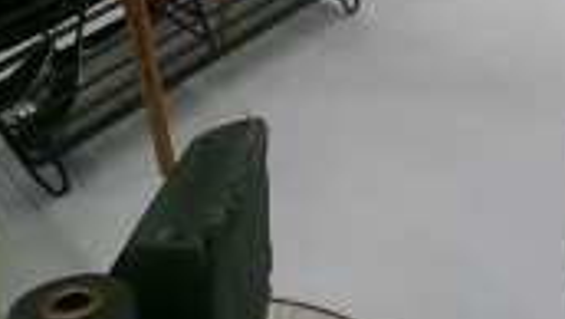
Would the point at <474, 123> be more than 20 cm from the camera in this shot? Yes or no?
yes
Relative to the camera, is the point at <47, 271> nearer than the point at <560, 297>? Yes or no?
no
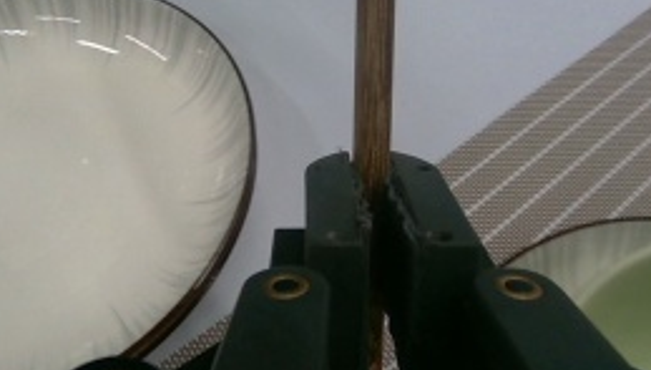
Would the brown wooden chopstick near <373, 18> be more than 4 cm from the camera in this shot? Yes or no?
yes
Relative to the camera, is the point at <511, 6> nearer than the white ribbed plate near <3, 179>? Yes or no?
no
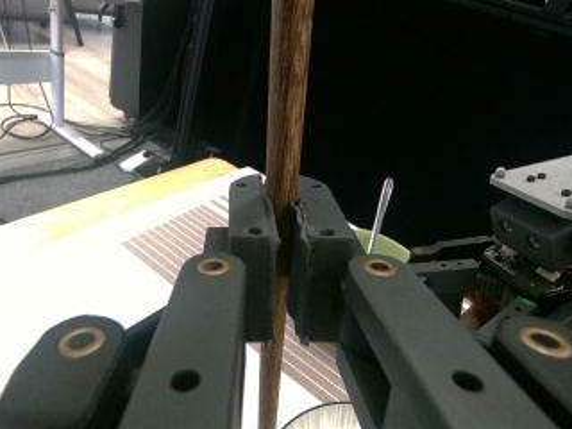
Would the point at <25, 136> be more than 250 cm from the camera in this shot? Yes or no?
no
Relative to the camera, is the point at <161, 295> nearer than the point at <186, 70>? Yes or no?
yes
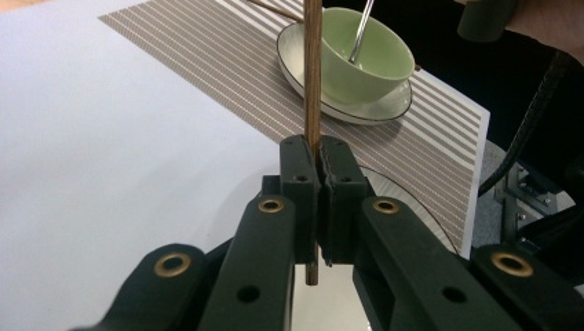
Would the point at <138, 240> be more than 10 cm from the camera in this shot? Yes or no?
yes
